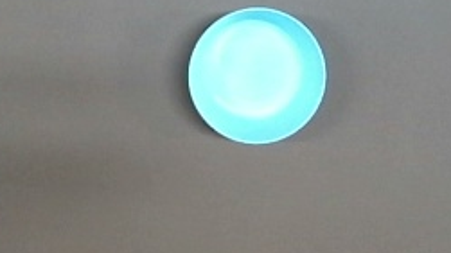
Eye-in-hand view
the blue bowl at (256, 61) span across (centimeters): 12
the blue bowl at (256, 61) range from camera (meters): 0.64
